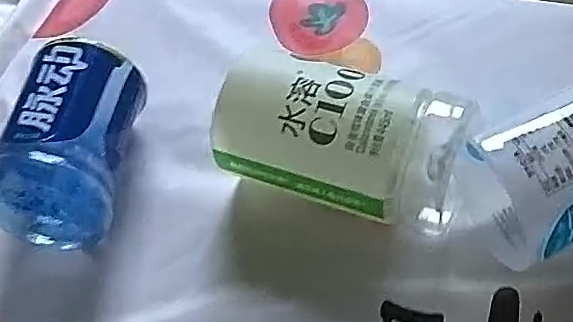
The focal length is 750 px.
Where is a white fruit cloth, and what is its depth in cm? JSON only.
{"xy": [277, 310], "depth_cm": 31.7}
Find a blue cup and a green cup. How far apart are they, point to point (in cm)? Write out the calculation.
Blue cup: at (62, 142), depth ≈ 31.4 cm
Green cup: at (317, 135), depth ≈ 30.5 cm
Gap in the image plane ≈ 11.1 cm
Depth gap = 31.4 − 30.5 = 0.9 cm
Distance = √(gap in the image plane² + depth gap²) = √(11.1² + 0.9²) = 11.1 cm
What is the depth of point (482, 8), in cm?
42.2
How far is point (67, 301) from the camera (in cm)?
33.0
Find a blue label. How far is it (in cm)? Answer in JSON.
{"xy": [567, 175], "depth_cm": 27.7}
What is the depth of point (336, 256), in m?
0.330
